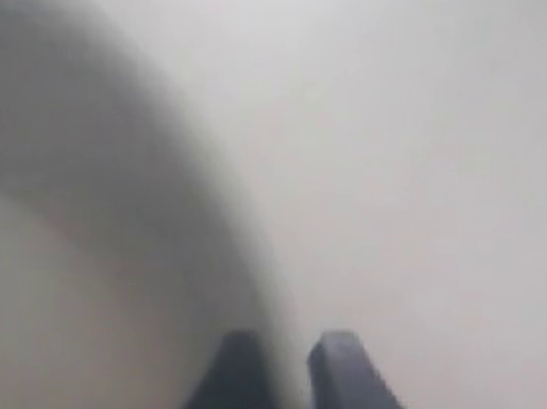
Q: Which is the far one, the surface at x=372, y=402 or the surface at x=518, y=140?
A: The surface at x=518, y=140
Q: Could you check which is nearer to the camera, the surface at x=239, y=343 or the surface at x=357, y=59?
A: The surface at x=239, y=343
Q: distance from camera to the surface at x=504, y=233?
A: Approximately 41.4 cm
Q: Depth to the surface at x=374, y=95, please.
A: Approximately 41.8 cm
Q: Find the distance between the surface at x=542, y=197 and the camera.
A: Approximately 44.1 cm
